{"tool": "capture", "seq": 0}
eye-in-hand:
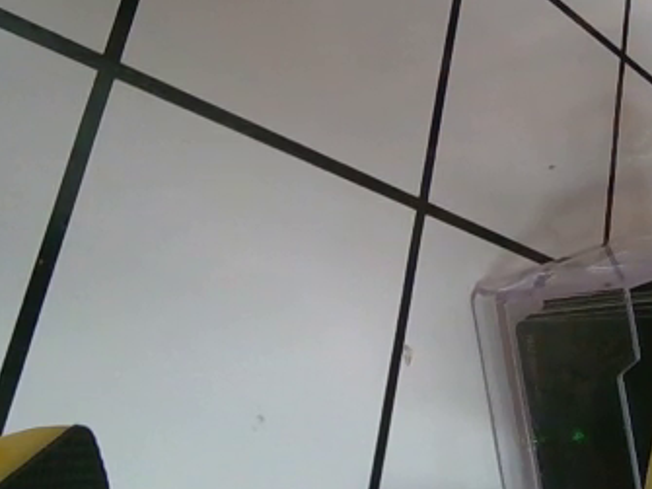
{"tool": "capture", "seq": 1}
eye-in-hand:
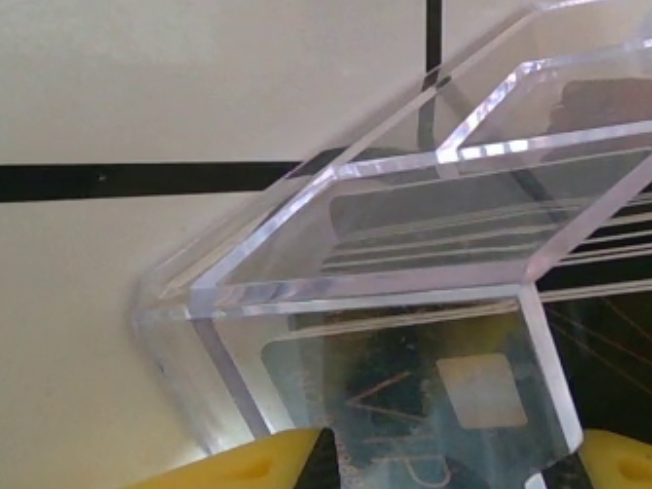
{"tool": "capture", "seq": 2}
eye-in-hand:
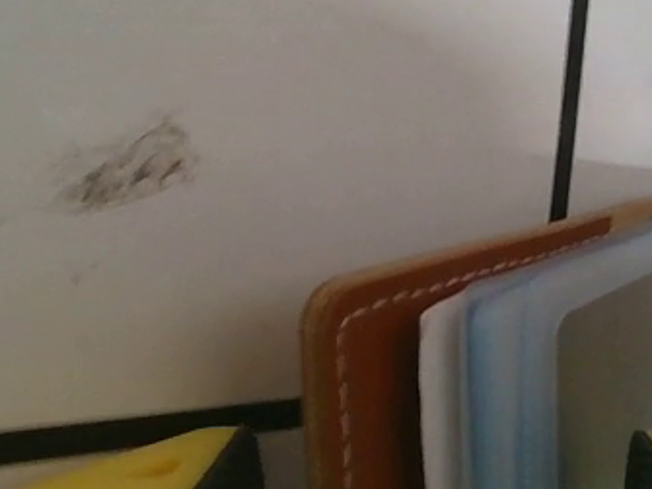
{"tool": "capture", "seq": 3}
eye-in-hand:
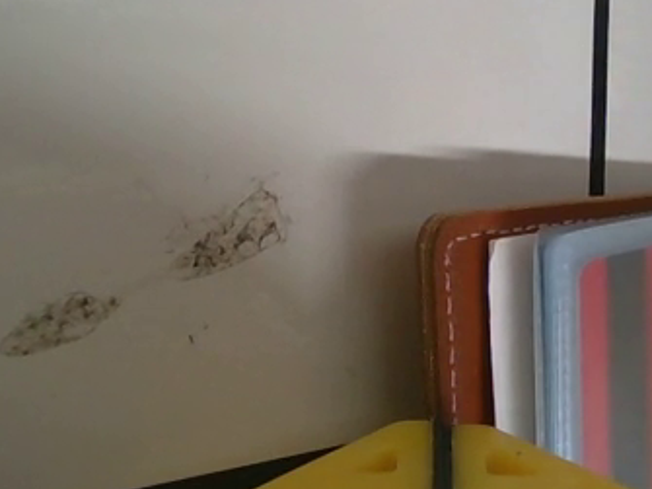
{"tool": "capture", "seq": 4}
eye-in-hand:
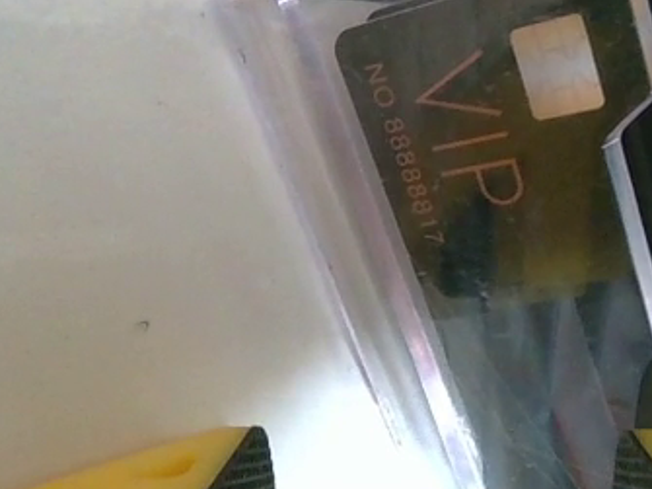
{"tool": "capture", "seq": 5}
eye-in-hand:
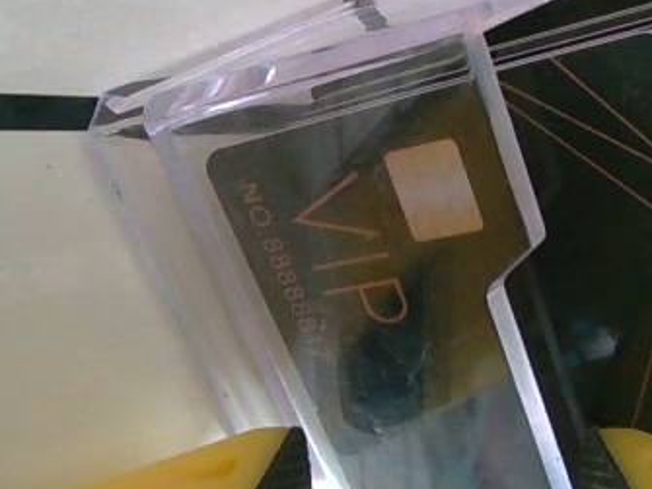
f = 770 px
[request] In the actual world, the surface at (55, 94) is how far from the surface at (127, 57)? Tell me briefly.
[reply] approx 10 mm
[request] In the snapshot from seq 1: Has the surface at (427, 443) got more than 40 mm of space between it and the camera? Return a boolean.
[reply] true
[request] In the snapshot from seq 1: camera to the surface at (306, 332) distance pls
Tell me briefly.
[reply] About 88 mm.
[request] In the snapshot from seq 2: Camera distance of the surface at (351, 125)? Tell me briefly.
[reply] Close to 99 mm.
